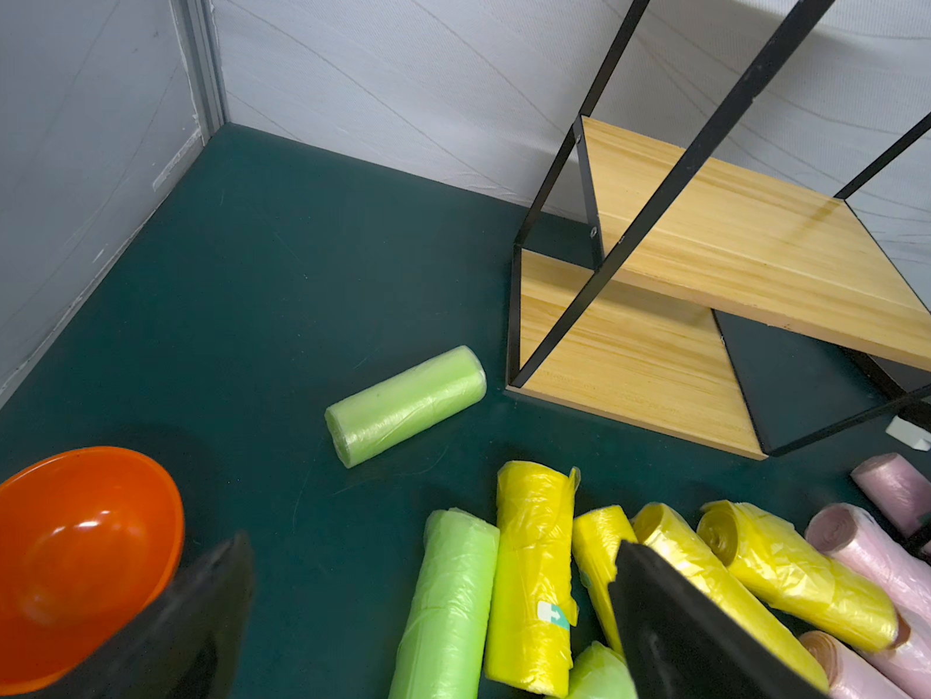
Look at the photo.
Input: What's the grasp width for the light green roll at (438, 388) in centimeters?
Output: 4.7 centimetres
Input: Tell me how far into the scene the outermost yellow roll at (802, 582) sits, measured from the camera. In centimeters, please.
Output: 30.6 centimetres
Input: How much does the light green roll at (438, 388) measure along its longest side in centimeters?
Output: 13.8 centimetres
